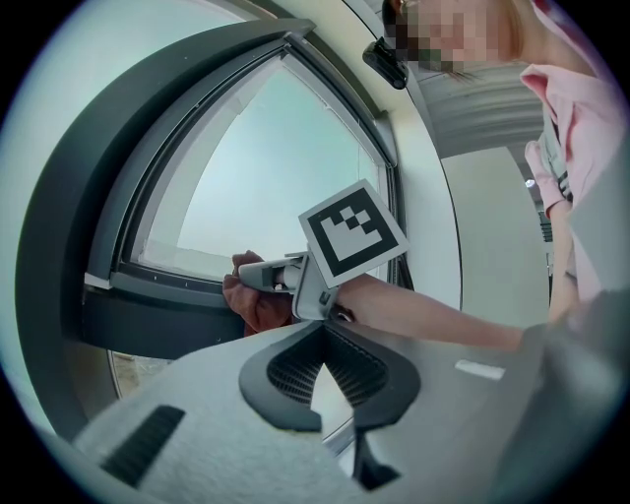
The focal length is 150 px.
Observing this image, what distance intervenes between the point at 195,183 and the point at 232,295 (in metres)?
0.202

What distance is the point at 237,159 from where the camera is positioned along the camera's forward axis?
25.2 centimetres

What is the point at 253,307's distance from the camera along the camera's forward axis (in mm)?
150

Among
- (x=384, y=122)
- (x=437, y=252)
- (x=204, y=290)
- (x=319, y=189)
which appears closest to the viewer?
(x=204, y=290)

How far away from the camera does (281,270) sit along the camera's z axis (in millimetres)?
144

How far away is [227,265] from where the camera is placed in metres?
0.236

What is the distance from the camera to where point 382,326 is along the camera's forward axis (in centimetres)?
12.2

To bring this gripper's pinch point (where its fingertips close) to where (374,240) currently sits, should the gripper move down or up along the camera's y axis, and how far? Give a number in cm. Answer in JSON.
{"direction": "up", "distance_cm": 6.0}

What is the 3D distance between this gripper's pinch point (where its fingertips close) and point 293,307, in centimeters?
3.2

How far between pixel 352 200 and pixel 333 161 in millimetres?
458

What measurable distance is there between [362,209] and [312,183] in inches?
13.12

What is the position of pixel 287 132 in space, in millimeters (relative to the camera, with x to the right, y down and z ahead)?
(-83, -323, 344)

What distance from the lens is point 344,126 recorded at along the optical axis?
572 millimetres

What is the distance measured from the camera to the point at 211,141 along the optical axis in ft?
0.689

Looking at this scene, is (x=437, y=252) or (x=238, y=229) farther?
(x=437, y=252)

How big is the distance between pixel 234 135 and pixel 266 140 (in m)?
0.078

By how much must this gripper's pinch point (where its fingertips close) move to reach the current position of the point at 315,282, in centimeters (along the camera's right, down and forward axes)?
(-1.0, -2.7, 1.0)

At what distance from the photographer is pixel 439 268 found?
562mm

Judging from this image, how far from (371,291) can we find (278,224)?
24.9 centimetres

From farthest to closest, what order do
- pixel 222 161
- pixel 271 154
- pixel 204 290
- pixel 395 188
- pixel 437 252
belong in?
1. pixel 395 188
2. pixel 437 252
3. pixel 271 154
4. pixel 222 161
5. pixel 204 290

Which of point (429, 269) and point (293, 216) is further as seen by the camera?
point (429, 269)

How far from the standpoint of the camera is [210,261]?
8.48 inches

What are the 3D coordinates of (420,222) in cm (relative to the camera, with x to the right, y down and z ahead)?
(51.8, -13.5, 66.2)

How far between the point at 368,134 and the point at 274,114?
48.9cm

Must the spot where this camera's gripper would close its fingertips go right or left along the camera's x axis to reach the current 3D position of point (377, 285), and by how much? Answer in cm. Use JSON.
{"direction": "right", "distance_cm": 4.7}

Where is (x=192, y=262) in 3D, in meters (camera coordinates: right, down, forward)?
(-0.199, 0.020, 0.195)

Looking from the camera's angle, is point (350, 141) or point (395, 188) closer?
point (350, 141)
